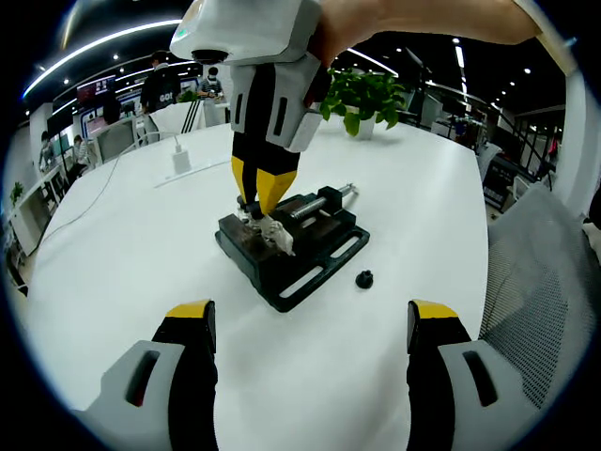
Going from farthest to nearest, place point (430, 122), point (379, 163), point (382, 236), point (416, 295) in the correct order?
point (430, 122), point (379, 163), point (382, 236), point (416, 295)

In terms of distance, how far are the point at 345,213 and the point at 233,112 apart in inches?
6.96

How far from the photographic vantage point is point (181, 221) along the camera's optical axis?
0.26 m

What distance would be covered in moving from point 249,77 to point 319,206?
167mm

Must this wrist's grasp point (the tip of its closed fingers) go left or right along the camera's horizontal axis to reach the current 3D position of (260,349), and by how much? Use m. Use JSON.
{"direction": "left", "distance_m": 0.042}

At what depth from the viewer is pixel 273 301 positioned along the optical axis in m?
0.17

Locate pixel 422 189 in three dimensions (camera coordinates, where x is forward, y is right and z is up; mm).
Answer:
(398, 259, 68)

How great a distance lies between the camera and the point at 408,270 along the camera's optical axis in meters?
0.21

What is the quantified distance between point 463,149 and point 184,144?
1710mm

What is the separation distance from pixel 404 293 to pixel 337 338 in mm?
88

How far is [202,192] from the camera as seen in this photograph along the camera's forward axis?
1.072 feet

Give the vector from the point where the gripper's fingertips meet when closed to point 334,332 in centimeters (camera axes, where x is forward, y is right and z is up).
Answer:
(3.5, 1.9, -3.8)

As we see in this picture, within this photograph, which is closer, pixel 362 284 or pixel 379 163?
pixel 362 284

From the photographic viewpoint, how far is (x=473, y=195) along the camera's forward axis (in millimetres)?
414

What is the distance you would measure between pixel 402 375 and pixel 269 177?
0.19 m

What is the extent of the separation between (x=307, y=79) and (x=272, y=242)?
0.13 metres

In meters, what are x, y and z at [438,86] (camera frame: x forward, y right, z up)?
(3.532, 3.415, 3.486)

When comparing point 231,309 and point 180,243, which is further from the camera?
point 180,243

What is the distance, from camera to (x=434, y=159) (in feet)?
2.11

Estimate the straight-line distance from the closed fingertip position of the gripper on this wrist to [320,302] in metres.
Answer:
0.06

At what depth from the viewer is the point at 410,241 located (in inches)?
9.88

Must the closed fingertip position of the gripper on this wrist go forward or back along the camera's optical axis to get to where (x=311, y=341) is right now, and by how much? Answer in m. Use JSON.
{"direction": "forward", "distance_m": 0.027}

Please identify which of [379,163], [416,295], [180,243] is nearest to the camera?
[416,295]

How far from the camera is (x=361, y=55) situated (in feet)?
13.45

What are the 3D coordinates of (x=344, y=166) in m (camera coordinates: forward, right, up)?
(0.454, 0.084, 0.124)

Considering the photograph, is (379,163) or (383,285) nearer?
(383,285)

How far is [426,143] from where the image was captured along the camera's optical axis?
36.55 inches
